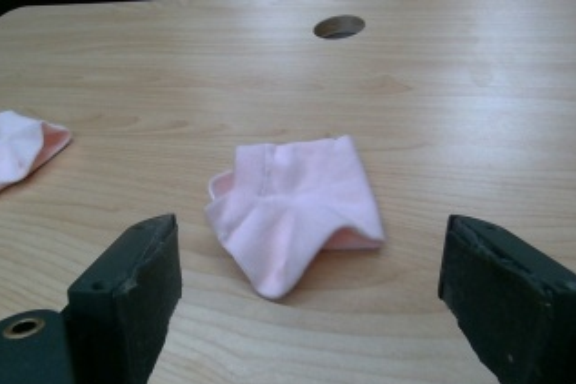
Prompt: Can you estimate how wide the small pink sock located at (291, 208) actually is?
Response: 9.3 cm

